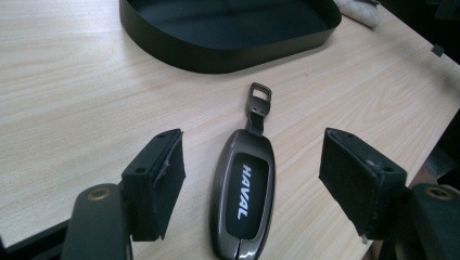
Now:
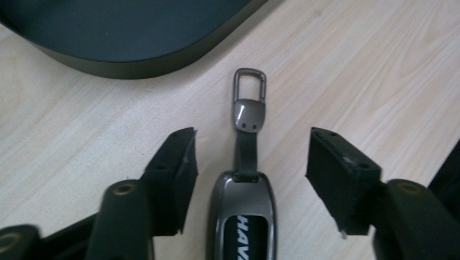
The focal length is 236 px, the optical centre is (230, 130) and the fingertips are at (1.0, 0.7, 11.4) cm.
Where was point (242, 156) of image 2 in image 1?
[252, 125]
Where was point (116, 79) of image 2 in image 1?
[172, 66]
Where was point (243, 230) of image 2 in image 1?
[246, 175]
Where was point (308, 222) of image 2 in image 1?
[301, 196]
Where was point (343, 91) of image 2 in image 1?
[324, 118]
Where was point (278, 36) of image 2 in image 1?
[280, 77]
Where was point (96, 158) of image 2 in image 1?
[144, 102]
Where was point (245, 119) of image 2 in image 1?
[256, 106]
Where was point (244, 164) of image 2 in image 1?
[254, 129]
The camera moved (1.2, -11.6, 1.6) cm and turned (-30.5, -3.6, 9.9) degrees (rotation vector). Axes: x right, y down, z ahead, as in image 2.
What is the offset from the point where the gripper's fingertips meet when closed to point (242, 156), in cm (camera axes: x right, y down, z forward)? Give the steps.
Match in image 1: (252, 125)
Lens distortion: small
With the camera's turn undone = (252, 125) rotated by (30.5, 3.6, -9.9) degrees = (259, -22)
Parallax in y = -22 - 156 = -178 px
Pixels from centre = -22 - 130 = -152 px
Depth = (focal length · move down - pixels from centre · move ahead) / parallax = (236 · (-11.6) - (-152) · 1.6) / (-178) = (-2737.6 - (-243.2)) / (-178) = -2494.4 / (-178) = 14.0 cm
Right of the camera = (x - centre x) · depth / focal length = (242 - 230) · 14.0 / 236 = 0.7 cm
Down from the camera = (y - centre y) · depth / focal length = (156 - 130) · 14.0 / 236 = 1.5 cm
Offset = (right, down, depth) - fingertips = (0.7, 1.5, 14.0) - (1.0, 0.7, 11.4) = (-0.3, 0.8, 2.6) cm
Would the fingertips close on that exact spot? no
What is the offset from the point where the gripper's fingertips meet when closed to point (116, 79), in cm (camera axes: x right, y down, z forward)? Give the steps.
Match in image 1: (172, 66)
Lens distortion: small
With the camera's turn undone = (172, 66) rotated by (30.5, 3.6, -9.9) degrees = (143, -91)
Parallax in y = -91 - 79 = -170 px
Pixels from centre = -91 - 130 = -221 px
Depth = (focal length · move down - pixels from centre · move ahead) / parallax = (236 · (-11.6) - (-221) · 1.6) / (-170) = (-2737.6 - (-353.6)) / (-170) = -2384 / (-170) = 14.0 cm
Right of the camera = (x - centre x) · depth / focal length = (116 - 230) · 14.0 / 236 = -6.8 cm
Down from the camera = (y - centre y) · depth / focal length = (79 - 130) · 14.0 / 236 = -3.0 cm
Offset = (right, down, depth) - fingertips = (-6.8, -3.0, 14.0) - (1.0, 0.7, 11.4) = (-7.8, -3.7, 2.6) cm
Would the fingertips close on that exact spot? no
